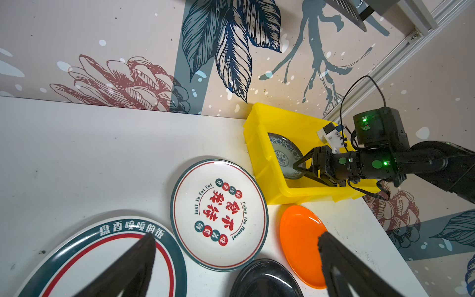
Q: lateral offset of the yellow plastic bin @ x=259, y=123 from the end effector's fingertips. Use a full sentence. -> The left/right gap between the gripper fingers and the yellow plastic bin @ x=259, y=123 measures 6.1 centimetres right.
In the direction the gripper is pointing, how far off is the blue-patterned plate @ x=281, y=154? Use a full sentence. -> Moving straight along its axis, the tool tip reaches the level of the blue-patterned plate @ x=281, y=154 after 37.3 centimetres.
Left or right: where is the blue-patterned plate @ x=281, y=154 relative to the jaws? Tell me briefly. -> Measured against the claw, the blue-patterned plate @ x=281, y=154 lies right.
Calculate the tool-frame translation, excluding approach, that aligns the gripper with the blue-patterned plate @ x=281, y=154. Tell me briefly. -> It's 14.0 centimetres right and 16.0 centimetres down.
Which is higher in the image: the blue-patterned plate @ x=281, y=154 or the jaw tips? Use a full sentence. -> In the image, the blue-patterned plate @ x=281, y=154 appears higher than the jaw tips.
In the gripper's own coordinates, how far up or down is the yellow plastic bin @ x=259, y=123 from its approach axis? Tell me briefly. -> Go 5.1 centimetres down.
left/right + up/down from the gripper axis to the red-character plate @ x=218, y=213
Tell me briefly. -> You'd move 3.2 centimetres left and 17.5 centimetres down.
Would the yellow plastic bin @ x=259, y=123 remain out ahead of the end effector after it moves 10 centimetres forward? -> yes
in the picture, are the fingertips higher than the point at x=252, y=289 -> Yes.
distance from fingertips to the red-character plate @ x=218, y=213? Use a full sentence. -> From the fingertips, the distance to the red-character plate @ x=218, y=213 comes to 25.2 centimetres.
